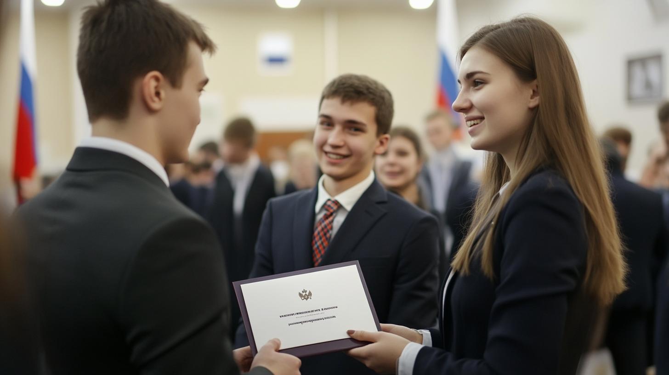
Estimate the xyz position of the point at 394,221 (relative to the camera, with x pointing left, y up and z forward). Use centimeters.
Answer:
(-21, -12, 214)

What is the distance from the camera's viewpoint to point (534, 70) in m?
1.50

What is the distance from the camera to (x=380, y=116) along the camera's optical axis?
2.35 metres

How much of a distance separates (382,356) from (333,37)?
12.2m

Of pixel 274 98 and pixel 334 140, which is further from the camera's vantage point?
pixel 274 98

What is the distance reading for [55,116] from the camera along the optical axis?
12.6 m

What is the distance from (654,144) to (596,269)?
4.72m

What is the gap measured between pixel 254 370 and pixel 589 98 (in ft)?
30.3

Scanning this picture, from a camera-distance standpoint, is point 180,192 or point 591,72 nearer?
point 180,192

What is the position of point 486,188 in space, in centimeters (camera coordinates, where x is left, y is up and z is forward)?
(-45, 0, 181)

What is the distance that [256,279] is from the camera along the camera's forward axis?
5.39 ft

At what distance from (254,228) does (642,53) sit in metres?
6.36

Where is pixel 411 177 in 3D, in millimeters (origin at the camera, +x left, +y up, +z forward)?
(-442, 59, 3512)

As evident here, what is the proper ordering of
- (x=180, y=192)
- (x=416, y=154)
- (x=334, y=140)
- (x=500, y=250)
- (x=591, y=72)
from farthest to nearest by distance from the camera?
(x=591, y=72)
(x=180, y=192)
(x=416, y=154)
(x=334, y=140)
(x=500, y=250)

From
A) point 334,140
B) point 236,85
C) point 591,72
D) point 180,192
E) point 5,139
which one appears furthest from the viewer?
point 236,85

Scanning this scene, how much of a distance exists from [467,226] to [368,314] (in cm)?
64

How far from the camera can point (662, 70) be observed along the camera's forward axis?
7918mm

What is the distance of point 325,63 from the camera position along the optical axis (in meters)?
13.2

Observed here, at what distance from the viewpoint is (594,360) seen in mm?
3697

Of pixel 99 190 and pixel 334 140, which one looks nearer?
pixel 99 190

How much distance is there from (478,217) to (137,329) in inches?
40.2

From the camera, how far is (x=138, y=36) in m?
1.23

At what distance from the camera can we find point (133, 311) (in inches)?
41.8
